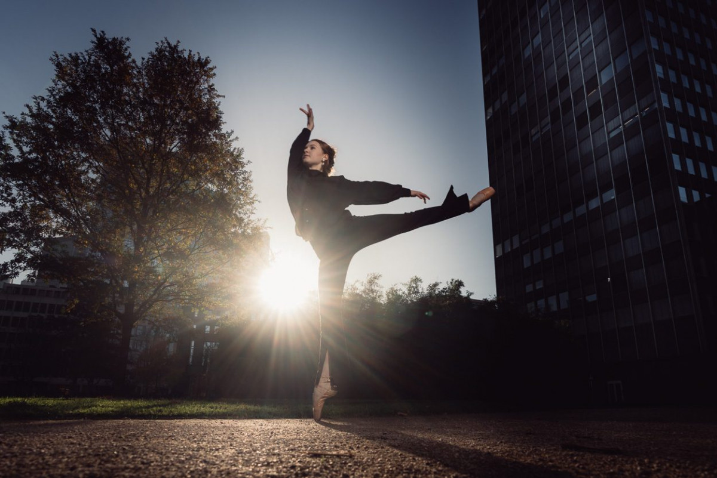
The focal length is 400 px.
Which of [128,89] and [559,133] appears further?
[559,133]

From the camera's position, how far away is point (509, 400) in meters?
18.7

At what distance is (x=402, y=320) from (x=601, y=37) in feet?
166

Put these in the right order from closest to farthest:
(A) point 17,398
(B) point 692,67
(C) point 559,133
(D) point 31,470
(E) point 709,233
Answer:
1. (D) point 31,470
2. (A) point 17,398
3. (E) point 709,233
4. (B) point 692,67
5. (C) point 559,133

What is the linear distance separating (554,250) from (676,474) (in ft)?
184

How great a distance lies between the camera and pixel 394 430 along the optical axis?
3.94 metres

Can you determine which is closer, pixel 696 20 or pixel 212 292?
pixel 212 292

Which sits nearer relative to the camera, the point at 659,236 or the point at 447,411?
the point at 447,411

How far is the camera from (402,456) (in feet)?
7.13

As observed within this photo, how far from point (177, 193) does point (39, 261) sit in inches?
174

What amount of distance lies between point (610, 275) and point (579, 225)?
7.26 metres

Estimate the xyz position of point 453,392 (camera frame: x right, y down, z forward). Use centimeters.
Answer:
(426, 694, 1812)

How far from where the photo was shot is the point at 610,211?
149ft

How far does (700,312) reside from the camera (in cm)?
3569

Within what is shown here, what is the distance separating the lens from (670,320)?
38156mm

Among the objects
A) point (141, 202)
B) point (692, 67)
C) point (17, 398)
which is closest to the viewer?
point (17, 398)

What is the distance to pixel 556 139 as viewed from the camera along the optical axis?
54.9 meters

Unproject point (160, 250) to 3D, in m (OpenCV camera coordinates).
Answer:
(-6.69, 0.38, 13.60)

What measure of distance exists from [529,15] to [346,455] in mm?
77878

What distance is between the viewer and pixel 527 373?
65.3ft

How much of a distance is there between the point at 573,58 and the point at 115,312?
6156 cm

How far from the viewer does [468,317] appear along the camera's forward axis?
20.7 meters

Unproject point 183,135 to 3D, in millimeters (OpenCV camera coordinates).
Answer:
(-6035, -3578, 13852)
